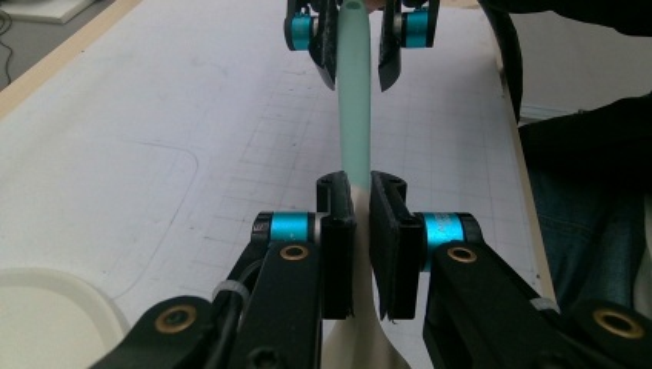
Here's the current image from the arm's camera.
900 mm: is point (572, 45) farther than that from the camera?

Yes

Which one is more distant from the lens: point (532, 277) or point (508, 191)?

Point (508, 191)

Between point (594, 66) and point (57, 289), which is further from where the shot was taken?

Point (594, 66)

I need to know: is point (34, 180) nearer the camera than point (66, 302) is?

No

If you measured straight from point (66, 302) to point (57, 289) with a ruler, what would you get?

13 mm

